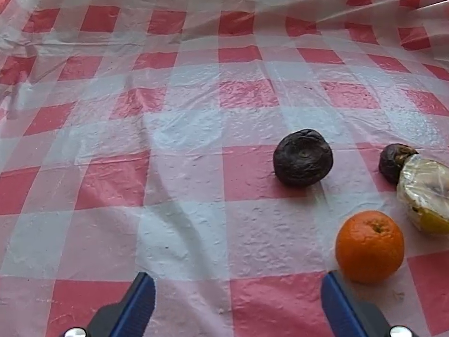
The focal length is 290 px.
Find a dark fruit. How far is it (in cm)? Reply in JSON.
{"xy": [301, 159], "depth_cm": 18.9}
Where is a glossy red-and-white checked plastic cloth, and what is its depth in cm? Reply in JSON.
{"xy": [99, 117], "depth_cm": 26.3}
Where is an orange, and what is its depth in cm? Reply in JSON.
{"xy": [370, 241], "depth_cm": 13.7}
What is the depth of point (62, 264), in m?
0.163
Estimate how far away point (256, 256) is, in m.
0.168
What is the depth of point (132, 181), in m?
0.206
